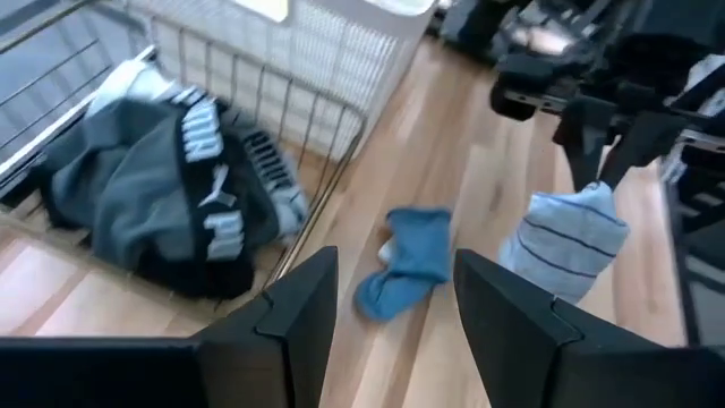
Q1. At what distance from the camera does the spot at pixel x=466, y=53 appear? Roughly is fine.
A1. ~64 centimeters

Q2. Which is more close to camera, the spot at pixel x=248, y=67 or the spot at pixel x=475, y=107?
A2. The spot at pixel x=248, y=67

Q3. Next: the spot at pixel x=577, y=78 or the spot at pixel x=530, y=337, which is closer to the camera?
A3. The spot at pixel x=530, y=337

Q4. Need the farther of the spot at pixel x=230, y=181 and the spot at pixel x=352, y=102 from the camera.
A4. The spot at pixel x=352, y=102

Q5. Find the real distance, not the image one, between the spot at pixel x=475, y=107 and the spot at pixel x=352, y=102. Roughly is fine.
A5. ~30 centimeters

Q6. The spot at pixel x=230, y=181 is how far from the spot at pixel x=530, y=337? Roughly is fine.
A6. ~27 centimeters

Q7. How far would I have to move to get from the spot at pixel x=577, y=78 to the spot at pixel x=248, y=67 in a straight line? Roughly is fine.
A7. ~30 centimeters

